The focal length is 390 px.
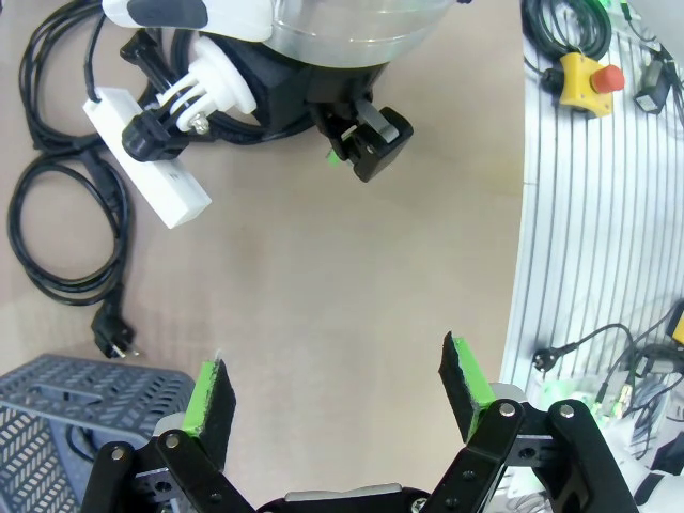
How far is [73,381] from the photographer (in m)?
0.27

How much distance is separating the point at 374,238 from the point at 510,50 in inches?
9.08

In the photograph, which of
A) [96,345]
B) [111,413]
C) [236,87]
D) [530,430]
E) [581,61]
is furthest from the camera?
[581,61]

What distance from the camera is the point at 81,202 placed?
0.998ft

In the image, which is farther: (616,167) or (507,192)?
(616,167)

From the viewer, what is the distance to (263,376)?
1.128 ft

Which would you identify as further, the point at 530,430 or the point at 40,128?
the point at 40,128

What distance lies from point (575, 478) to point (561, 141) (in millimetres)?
533

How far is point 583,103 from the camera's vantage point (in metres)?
0.42

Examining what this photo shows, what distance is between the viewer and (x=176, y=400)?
288 mm

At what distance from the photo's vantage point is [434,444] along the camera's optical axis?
371 mm

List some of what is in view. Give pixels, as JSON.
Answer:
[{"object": "power cord", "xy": [111, 333]}]

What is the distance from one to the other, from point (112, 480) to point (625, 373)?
2.374ft

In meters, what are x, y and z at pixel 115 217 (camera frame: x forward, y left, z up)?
(0.297, 0.198, 0.039)

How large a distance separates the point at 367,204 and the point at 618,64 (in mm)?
532

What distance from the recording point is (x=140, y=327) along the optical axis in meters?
0.33

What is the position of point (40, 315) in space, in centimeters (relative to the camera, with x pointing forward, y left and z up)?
(31.6, 31.8, -5.6)

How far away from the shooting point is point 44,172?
295mm
